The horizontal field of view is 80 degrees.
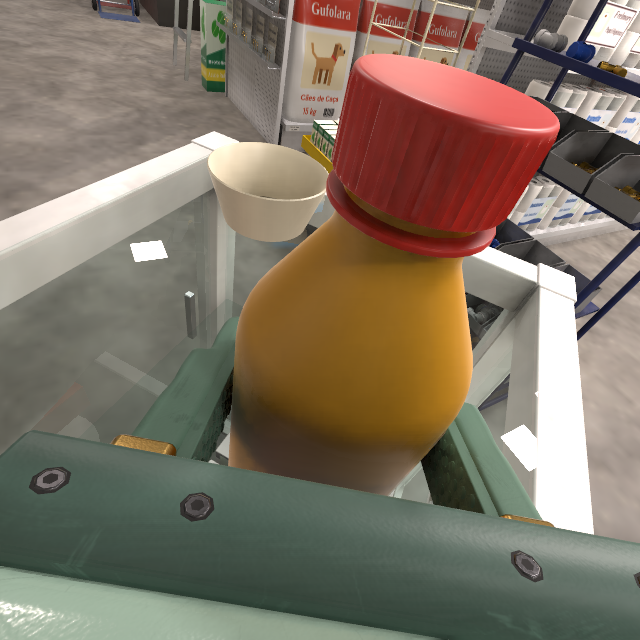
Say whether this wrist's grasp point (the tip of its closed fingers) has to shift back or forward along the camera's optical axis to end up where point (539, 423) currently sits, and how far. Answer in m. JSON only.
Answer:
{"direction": "forward", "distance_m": 0.112}

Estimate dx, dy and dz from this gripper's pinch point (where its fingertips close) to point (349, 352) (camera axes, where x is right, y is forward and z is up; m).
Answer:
(0.001, -0.078, 0.009)

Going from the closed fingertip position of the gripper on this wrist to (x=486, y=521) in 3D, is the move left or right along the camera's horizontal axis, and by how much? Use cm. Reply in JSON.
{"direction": "right", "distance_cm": 2.4}

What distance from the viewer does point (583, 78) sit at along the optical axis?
2089 millimetres

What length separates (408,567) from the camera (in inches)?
2.09

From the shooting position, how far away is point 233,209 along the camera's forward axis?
32.2 centimetres

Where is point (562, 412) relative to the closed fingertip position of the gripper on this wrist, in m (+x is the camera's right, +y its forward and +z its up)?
(0.172, 0.123, -0.052)

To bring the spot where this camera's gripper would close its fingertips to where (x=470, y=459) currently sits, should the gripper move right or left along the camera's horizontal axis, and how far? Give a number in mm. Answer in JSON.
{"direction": "right", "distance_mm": 35}

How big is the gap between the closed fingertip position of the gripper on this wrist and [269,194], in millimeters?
291

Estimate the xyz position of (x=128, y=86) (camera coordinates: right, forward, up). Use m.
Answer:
(-1.509, 2.976, 1.839)

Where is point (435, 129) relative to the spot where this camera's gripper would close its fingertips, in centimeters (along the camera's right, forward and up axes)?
(1.1, -10.2, 4.1)

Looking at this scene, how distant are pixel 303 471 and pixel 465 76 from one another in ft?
0.294

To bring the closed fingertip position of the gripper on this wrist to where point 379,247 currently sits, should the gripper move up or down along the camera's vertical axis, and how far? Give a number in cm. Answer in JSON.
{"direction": "up", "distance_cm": 2.8}

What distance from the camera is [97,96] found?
2.729 m

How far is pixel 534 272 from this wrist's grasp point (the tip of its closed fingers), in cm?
34.6

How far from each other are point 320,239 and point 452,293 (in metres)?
0.029

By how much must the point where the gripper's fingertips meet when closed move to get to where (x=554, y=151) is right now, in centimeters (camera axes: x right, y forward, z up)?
(59.4, 81.2, 44.5)

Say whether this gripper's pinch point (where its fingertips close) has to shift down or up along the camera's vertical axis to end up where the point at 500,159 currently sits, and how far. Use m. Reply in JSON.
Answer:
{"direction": "up", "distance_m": 0.038}

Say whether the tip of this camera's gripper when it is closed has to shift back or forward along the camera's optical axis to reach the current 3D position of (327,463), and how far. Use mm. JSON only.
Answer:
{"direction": "back", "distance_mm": 65}

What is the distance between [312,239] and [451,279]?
3.0cm
